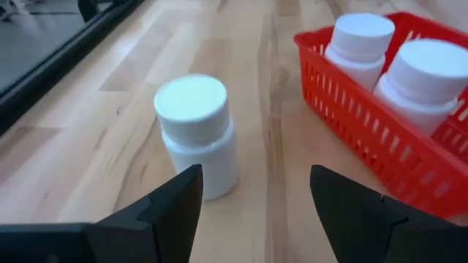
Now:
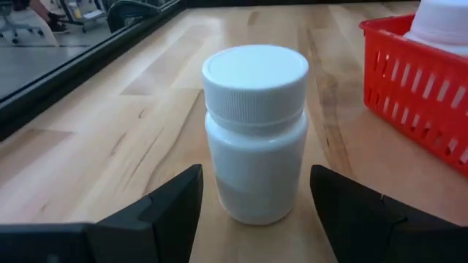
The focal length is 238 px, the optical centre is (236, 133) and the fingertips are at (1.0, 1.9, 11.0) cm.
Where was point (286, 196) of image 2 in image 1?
[227, 179]
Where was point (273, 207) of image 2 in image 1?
[218, 187]
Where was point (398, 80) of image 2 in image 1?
[321, 86]
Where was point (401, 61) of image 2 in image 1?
[321, 73]
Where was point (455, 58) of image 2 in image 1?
[354, 82]
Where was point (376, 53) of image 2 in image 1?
[306, 62]
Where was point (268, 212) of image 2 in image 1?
[215, 191]
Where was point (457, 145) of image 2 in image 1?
[361, 144]
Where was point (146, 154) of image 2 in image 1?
[125, 147]
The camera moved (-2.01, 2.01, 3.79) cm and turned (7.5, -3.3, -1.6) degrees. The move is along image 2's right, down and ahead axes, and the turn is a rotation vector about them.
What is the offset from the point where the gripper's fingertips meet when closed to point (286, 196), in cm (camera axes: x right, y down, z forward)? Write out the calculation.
Same point in image 1: (227, 179)
Lens distortion: small
Corrected for the turn = (227, 179) rotated by (-7.5, 3.3, 1.6) degrees = (239, 212)
Parallax in x = 239 - 286 = -47 px
Pixels from centre = 239 - 236 = 3 px
Depth = (focal length * move right - pixels from centre * move ahead) / parallax = (238 * (-2.01) - 3 * 3.79) / (-47) = (-478.38 - 11.37) / (-47) = -489.75 / (-47) = 10.4 cm
Right of the camera = (x - centre x) * depth / focal length = (286 - 236) * 10.4 / 238 = 2.2 cm
Down from the camera = (y - centre y) * depth / focal length = (196 - 133) * 10.4 / 238 = 2.8 cm
Offset = (right, down, depth) - fingertips = (2.2, 2.8, 10.4) - (1.0, 1.9, 11.0) = (1.2, 0.9, -0.6) cm
If I closed now, would that point be between the fingertips? yes
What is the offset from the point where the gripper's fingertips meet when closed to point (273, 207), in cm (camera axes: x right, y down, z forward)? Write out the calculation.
Same point in image 1: (218, 187)
Lens distortion: small
Corrected for the turn = (218, 187) rotated by (-7.5, 3.3, 1.6) degrees = (229, 220)
Parallax in x = 229 - 273 = -44 px
Pixels from centre = 229 - 236 = -7 px
Depth = (focal length * move right - pixels from centre * move ahead) / parallax = (238 * (-2.01) - (-7) * 3.79) / (-44) = (-478.38 - (-26.53)) / (-44) = -451.85 / (-44) = 10.3 cm
Right of the camera = (x - centre x) * depth / focal length = (273 - 236) * 10.3 / 238 = 1.6 cm
Down from the camera = (y - centre y) * depth / focal length = (207 - 133) * 10.3 / 238 = 3.2 cm
Offset = (right, down, depth) - fingertips = (1.6, 3.2, 10.3) - (1.0, 1.9, 11.0) = (0.6, 1.3, -0.7) cm
If I closed now, would that point be between the fingertips? yes
